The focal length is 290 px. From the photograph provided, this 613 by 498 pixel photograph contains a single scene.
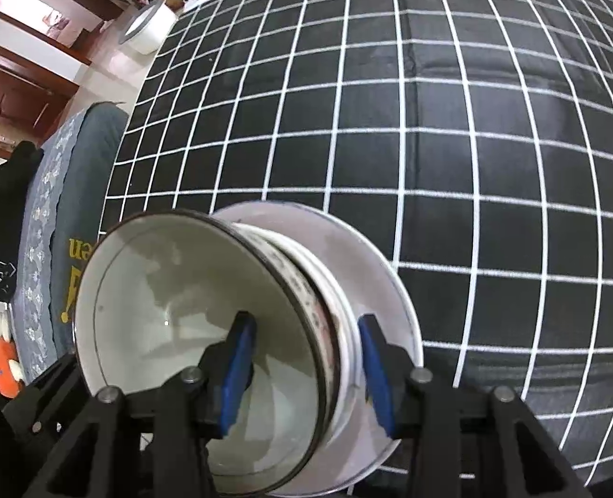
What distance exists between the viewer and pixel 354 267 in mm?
136

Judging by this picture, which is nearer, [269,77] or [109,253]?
[109,253]

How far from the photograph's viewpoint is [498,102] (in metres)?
0.152

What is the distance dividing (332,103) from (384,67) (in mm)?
53

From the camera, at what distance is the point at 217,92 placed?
0.251 m

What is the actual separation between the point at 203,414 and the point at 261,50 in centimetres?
30.2

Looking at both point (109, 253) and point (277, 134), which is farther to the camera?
point (277, 134)

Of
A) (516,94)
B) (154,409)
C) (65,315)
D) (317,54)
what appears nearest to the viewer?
(154,409)

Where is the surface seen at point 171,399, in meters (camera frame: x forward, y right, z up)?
(0.064, -0.036, -0.040)

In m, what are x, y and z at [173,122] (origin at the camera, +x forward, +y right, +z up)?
(0.270, -0.145, 0.138)

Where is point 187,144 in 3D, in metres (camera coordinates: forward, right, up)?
(0.254, -0.117, 0.102)

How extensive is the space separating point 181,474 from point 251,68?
0.982ft

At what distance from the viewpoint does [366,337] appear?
10.2 centimetres

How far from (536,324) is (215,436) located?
177 millimetres

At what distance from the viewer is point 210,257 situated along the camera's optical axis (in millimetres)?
109

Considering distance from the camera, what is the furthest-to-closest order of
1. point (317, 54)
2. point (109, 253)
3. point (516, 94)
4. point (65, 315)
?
1. point (65, 315)
2. point (317, 54)
3. point (516, 94)
4. point (109, 253)

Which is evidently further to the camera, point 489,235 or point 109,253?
point 489,235

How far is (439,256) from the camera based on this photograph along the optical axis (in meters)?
0.160

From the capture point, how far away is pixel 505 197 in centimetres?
14.7

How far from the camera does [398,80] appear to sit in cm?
18.3

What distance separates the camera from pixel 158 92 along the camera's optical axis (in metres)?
0.297

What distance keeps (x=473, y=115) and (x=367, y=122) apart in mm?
78

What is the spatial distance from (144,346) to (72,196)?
1.677ft
